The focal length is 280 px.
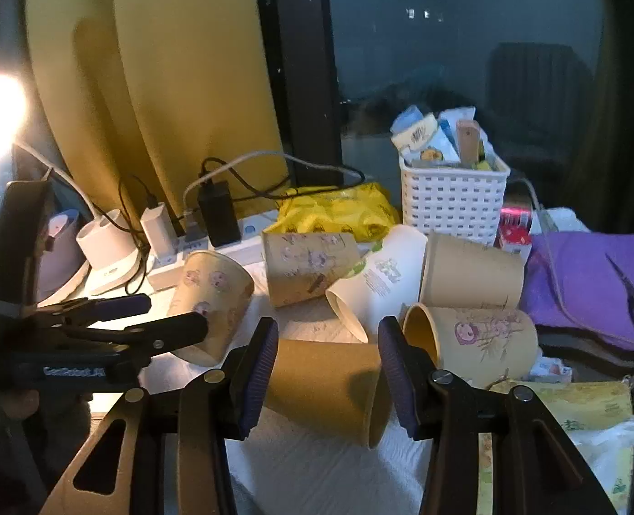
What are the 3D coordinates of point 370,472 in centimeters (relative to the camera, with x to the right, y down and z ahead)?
(3.2, 13.7, 13.8)

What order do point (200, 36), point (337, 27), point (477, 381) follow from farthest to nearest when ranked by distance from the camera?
point (337, 27), point (200, 36), point (477, 381)

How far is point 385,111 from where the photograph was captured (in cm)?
33.8

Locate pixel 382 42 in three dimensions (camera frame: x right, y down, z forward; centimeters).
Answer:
(8.2, -27.6, 27.5)

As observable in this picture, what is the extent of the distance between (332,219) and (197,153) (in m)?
0.180

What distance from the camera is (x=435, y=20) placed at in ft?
0.835

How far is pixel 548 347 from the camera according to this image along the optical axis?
164 millimetres

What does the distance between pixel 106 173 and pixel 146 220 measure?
109mm

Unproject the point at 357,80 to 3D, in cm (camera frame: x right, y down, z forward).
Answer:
(4.9, -22.5, 30.4)

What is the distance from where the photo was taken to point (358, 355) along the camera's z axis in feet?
0.474

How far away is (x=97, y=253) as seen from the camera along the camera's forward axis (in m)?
0.319

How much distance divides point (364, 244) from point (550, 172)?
44.6 centimetres

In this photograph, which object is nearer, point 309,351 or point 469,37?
point 309,351

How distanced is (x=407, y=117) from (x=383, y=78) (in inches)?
4.69

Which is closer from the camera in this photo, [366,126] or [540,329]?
[540,329]

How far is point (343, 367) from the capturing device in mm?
140

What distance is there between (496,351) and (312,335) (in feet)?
0.494

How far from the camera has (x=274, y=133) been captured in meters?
0.296

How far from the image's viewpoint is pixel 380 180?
33.5 centimetres

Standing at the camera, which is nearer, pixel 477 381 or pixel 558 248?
pixel 477 381

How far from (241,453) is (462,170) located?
0.904 ft

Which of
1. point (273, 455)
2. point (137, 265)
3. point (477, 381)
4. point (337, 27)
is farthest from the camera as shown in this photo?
point (137, 265)

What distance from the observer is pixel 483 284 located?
0.177m
